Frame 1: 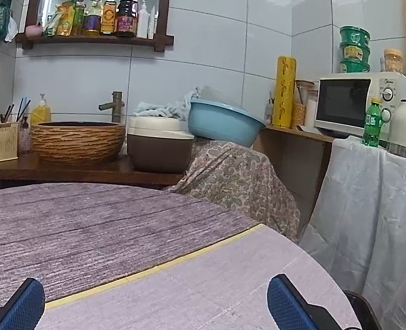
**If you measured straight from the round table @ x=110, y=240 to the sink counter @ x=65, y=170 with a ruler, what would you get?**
approximately 54.4 centimetres

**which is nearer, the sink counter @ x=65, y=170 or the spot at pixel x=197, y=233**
the spot at pixel x=197, y=233

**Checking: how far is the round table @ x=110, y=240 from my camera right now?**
approximately 41.6 centimetres

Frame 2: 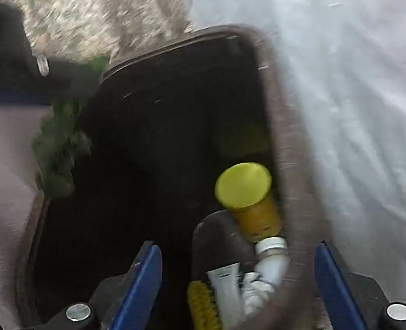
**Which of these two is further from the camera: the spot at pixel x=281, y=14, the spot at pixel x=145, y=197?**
the spot at pixel x=145, y=197

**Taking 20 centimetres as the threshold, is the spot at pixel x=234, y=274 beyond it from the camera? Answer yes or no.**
yes

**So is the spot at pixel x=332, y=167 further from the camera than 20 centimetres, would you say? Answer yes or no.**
yes

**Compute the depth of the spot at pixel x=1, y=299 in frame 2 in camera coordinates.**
approximately 18.7 centimetres

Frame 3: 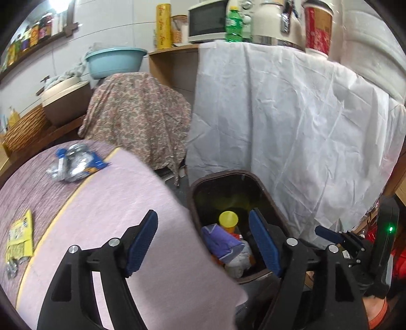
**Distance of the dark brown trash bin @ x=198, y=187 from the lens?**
approximately 43.8 centimetres

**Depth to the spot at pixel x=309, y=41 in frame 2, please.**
approximately 28.7 centimetres

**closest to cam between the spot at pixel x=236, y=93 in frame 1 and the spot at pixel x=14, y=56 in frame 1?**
the spot at pixel x=14, y=56 in frame 1

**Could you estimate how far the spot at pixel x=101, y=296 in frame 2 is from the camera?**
approximately 8.6 centimetres

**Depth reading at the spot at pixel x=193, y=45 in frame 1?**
approximately 133.7 centimetres

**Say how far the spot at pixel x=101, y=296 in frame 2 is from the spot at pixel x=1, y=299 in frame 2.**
approximately 16.1 centimetres

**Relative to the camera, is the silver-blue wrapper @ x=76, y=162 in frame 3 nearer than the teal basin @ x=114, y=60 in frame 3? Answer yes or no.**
yes

